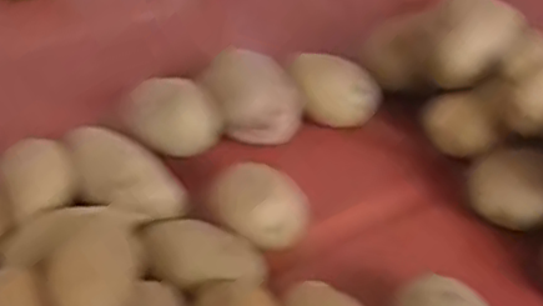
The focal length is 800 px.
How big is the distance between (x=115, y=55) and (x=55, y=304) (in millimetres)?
355

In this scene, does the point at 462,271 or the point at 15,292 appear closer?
the point at 15,292

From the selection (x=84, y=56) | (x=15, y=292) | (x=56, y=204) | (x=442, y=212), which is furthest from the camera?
(x=84, y=56)

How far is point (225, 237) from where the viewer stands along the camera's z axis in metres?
0.490

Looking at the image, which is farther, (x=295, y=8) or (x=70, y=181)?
(x=295, y=8)

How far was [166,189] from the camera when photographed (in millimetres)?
504

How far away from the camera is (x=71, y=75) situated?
747 millimetres

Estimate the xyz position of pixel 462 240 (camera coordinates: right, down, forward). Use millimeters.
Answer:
(132, 60, 550)

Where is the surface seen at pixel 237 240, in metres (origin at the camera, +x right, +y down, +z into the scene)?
(-0.021, 0.054, 0.491)

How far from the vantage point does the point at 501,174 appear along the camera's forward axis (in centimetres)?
53.5

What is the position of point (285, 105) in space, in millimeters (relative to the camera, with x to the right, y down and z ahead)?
(10, -33, 563)

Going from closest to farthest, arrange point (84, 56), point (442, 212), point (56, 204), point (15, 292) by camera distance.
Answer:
point (15, 292) < point (56, 204) < point (442, 212) < point (84, 56)

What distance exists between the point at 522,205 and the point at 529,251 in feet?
0.099

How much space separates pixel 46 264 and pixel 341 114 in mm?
257

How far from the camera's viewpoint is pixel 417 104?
2.016 ft

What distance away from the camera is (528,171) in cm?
52.3

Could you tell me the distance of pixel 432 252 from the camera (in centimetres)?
56.6

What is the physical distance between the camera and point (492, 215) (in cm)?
53.8

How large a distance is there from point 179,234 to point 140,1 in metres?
0.307

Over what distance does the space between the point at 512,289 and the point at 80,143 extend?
299 millimetres

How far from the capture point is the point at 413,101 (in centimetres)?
61.5

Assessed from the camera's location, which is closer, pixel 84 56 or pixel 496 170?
pixel 496 170

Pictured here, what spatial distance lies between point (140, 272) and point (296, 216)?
0.110 metres
